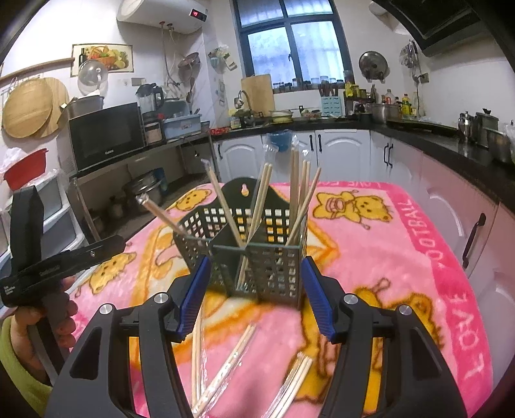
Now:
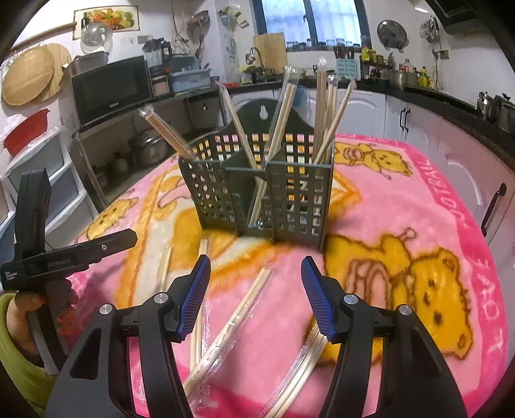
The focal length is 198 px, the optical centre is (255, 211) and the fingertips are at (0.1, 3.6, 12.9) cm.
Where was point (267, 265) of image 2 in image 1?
[253, 323]
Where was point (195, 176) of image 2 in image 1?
[188, 248]
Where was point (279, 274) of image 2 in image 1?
[262, 330]
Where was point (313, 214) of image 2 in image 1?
[289, 282]
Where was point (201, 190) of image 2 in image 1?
[194, 258]
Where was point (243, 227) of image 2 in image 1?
[231, 290]
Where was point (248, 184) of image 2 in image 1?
[234, 255]
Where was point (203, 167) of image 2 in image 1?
[194, 242]
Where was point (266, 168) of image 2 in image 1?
[247, 247]
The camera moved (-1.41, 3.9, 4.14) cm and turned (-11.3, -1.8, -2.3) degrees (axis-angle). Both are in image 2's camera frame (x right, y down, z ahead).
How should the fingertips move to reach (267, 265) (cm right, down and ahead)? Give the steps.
In image 1: (253, 323)
Lens distortion: too large to triangulate
Depth by eye ≈ 21.8 cm
Right of the camera ≈ 1.4 cm
Down from the camera ≈ 6.1 cm
Offset = (right, down, depth) − fingertips = (1.4, 6.1, 21.8) − (0.1, 3.6, 12.9) = (1.3, 2.5, 8.9) cm
Would the fingertips close on that exact spot? no
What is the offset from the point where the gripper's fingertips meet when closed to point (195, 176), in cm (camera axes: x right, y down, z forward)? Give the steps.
In image 1: (188, 248)
Lens distortion: too large to triangulate
Depth by eye ≈ 23.2 cm
Right of the camera ≈ -7.4 cm
Down from the camera ≈ -4.2 cm
Offset = (right, down, depth) − fingertips = (-7.4, -4.2, 23.2) − (0.1, 3.6, 12.9) = (-7.5, -7.8, 10.3) cm
Would the fingertips close on that exact spot? no
